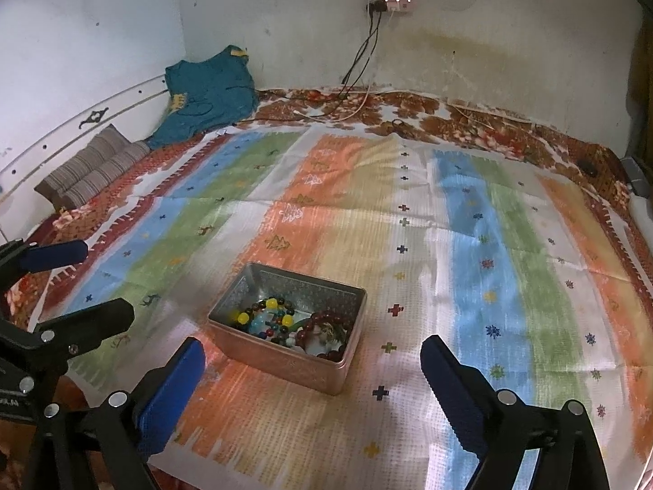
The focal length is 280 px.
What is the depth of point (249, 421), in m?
0.229
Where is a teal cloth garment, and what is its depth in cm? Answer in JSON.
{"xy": [213, 93], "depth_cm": 88.2}
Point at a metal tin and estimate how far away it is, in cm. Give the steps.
Position in the image: (258, 281)
Opposite edges: (268, 373), (301, 274)
Span in pixels = sqrt((301 - 268)**2 + (373 - 274)**2) = 104 px
Actual span ~ 10.9 cm
Distance from the camera = focal length * actual span / span in pixels = 280 * 10.9 / 104 = 29.3 cm
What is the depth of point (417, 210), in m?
0.465
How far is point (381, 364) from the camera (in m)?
0.268
